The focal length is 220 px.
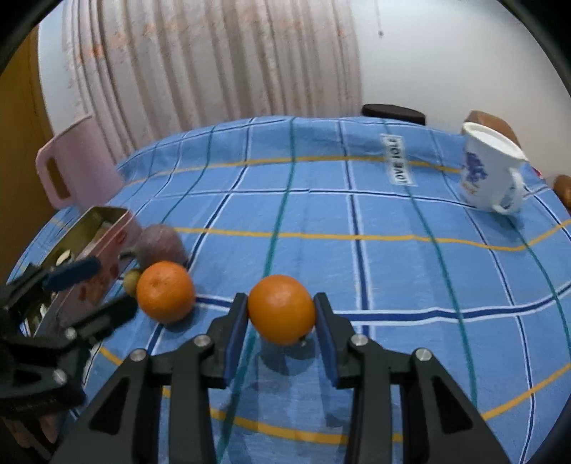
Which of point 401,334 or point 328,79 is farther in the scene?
point 328,79

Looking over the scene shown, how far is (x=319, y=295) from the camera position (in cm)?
11.2

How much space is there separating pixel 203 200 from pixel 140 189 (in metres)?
0.209

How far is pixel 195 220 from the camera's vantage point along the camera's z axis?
246 millimetres

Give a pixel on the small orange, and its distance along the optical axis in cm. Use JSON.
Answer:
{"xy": [281, 309], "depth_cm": 10.3}

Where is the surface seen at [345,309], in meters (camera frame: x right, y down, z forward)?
(0.045, 0.044, 0.139)

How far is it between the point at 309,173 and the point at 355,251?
0.497 ft

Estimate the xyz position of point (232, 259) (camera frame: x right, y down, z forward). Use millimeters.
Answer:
(-41, 13, 191)

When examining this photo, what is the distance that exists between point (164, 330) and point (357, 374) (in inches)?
5.71

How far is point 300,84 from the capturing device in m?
1.369

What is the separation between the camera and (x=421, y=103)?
5.053ft

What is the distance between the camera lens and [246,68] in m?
1.017

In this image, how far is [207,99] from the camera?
1.017 m

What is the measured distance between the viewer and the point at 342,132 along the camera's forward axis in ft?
0.935

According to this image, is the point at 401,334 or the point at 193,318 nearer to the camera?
the point at 401,334

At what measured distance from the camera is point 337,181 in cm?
26.3

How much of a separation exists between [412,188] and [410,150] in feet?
0.235

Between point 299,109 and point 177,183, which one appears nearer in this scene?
point 177,183
